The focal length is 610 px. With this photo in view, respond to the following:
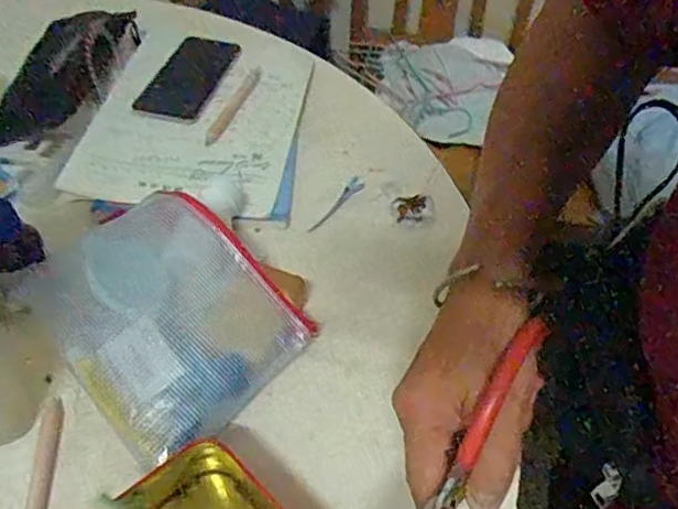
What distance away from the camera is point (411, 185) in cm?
60.9

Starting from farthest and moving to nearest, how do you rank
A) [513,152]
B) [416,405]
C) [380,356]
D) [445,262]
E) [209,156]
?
[209,156], [445,262], [380,356], [513,152], [416,405]

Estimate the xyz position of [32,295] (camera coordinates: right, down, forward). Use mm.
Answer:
(-232, 31, 462)

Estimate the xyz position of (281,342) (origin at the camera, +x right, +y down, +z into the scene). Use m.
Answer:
(-0.044, 0.067, 0.467)

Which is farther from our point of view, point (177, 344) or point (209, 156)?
point (209, 156)

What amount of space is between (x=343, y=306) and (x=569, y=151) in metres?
0.223

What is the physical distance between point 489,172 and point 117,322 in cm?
28.9

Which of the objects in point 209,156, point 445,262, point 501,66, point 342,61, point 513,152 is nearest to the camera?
point 513,152

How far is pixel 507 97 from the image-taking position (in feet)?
1.295

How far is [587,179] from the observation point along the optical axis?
0.397 metres

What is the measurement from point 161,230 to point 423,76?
2.668 ft

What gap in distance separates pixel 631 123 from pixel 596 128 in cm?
2.0

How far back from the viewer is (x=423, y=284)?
53.5cm

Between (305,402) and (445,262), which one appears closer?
(305,402)

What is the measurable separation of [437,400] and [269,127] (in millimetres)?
420

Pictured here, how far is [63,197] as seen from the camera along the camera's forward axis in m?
0.584

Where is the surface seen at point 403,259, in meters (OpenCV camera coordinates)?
(0.059, 0.005, 0.557)

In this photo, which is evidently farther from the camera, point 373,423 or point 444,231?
point 444,231

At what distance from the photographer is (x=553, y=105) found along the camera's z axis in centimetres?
38.8

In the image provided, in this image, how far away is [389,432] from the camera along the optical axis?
45.6cm

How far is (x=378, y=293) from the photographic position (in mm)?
534

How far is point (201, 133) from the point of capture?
0.638m

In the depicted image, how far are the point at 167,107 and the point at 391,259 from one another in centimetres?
31.1
